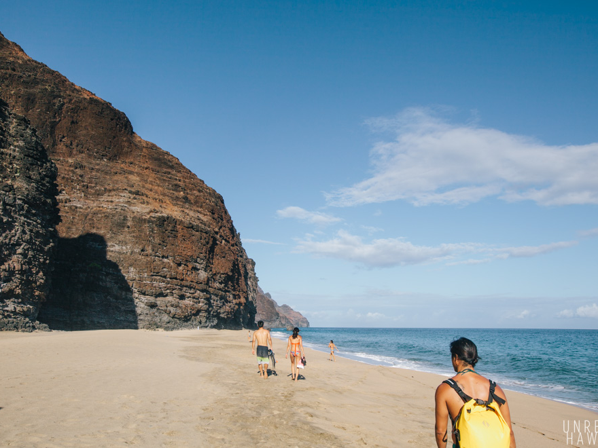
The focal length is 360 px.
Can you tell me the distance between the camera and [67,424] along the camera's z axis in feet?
16.5

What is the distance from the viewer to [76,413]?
555 centimetres

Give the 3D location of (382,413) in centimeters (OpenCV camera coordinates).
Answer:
(185, 424, 804)

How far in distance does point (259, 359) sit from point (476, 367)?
795 inches

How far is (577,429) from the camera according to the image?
901 cm

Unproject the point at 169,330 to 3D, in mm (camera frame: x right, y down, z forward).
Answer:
(-12030, 9917, 32833)

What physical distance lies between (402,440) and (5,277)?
20.5m

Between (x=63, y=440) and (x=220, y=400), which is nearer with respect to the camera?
(x=63, y=440)

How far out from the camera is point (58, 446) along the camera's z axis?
4206mm

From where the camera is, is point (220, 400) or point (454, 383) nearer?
point (454, 383)

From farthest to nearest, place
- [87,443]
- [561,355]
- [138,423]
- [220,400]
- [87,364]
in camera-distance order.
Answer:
[561,355] > [87,364] > [220,400] > [138,423] > [87,443]

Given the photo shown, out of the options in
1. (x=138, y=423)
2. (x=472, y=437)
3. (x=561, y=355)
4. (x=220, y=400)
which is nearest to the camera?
(x=472, y=437)

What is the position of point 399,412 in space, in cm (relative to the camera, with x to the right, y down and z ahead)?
(235, 440, 840)

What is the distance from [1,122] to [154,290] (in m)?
18.8

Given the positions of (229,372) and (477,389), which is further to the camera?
(229,372)

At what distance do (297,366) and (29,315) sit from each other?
53.8ft

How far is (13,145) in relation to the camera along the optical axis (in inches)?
767

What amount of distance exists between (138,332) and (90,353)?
14421mm

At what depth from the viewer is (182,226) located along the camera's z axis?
37671 millimetres

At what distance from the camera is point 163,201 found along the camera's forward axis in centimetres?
3952

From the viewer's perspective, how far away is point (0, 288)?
17547 millimetres

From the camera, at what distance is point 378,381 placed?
13.7 meters

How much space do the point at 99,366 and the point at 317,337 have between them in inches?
2784
